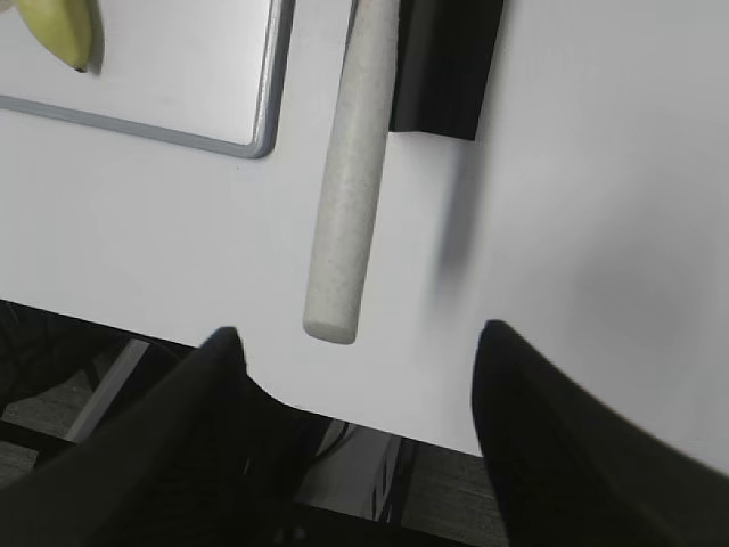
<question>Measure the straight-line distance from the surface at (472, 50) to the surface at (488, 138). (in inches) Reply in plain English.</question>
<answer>From the surface at (472, 50) to the surface at (488, 138) it is 1.8 inches.</answer>
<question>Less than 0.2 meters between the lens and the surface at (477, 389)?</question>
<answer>yes</answer>
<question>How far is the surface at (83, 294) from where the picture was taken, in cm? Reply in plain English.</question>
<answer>Along the camera's viewing axis, the surface at (83, 294) is 36.6 centimeters out.</answer>
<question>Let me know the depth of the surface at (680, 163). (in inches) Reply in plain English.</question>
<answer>The estimated depth of the surface at (680, 163) from the camera is 11.3 inches.</answer>
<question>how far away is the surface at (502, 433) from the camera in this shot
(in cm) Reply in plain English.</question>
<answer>The surface at (502, 433) sits 10.2 centimeters from the camera.</answer>
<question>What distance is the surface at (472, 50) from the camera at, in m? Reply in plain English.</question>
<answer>Relative to the camera, the surface at (472, 50) sits at a depth of 0.288 meters.</answer>
